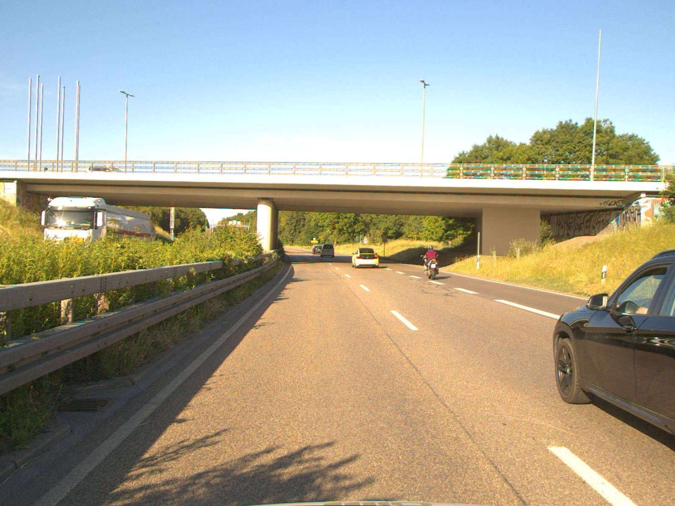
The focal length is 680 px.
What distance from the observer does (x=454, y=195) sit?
51461 millimetres

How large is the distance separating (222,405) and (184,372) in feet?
5.86

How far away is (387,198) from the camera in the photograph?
53435 millimetres

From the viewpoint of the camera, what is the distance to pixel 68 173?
6119 cm

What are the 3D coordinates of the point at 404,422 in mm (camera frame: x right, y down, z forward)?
(597, 1444, 6100)

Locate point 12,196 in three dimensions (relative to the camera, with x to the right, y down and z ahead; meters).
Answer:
(-30.59, -5.09, 64.34)

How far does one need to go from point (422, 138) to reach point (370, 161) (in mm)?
16601

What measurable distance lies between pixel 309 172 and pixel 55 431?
1889 inches

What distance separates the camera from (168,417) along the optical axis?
610 centimetres

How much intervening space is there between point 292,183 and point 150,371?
46441 millimetres

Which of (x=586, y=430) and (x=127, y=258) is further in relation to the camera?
(x=127, y=258)

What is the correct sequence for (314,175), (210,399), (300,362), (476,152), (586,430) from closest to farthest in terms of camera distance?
(586,430), (210,399), (300,362), (314,175), (476,152)

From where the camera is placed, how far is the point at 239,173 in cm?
5509

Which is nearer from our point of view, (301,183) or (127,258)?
(127,258)

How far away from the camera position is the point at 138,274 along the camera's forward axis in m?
9.35

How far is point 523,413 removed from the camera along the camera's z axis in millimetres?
6288

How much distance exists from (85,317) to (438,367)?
435cm

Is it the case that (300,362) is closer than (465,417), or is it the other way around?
(465,417)

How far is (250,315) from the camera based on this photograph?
15293 millimetres

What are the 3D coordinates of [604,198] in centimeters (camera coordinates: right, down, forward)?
(1872, -365, 4764)

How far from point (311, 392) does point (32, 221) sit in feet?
200

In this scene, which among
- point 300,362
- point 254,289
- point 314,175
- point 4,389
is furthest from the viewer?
point 314,175

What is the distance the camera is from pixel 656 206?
44551 mm
